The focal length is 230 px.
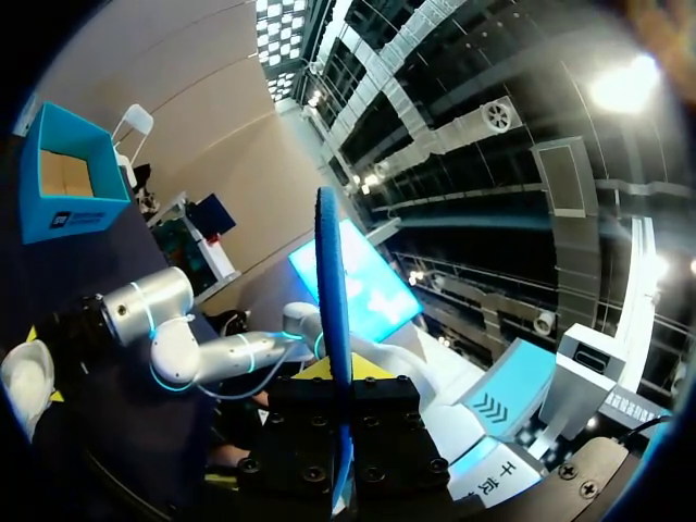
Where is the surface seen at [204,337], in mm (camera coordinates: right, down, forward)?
(-549, 278, 745)

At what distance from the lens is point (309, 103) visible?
724.5 cm

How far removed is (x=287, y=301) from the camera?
1.995 meters

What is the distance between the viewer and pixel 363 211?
29.784 ft

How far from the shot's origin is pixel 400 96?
454.4 centimetres

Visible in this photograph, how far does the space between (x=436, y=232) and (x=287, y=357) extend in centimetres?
736.9

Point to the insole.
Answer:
(332,327)

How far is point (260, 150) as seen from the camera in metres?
2.070

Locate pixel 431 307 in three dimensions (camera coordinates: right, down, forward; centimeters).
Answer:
(345.7, 165.4, 879.6)

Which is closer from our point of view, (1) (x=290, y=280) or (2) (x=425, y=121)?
(1) (x=290, y=280)

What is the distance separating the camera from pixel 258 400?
1.040 m

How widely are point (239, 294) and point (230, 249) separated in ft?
1.447

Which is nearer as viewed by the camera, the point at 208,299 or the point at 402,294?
the point at 402,294

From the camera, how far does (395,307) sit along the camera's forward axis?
166.8 centimetres

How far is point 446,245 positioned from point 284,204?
623.3 centimetres

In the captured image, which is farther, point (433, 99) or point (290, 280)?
point (433, 99)

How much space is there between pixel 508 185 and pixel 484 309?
4014 mm

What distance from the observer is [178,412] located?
37.4 cm
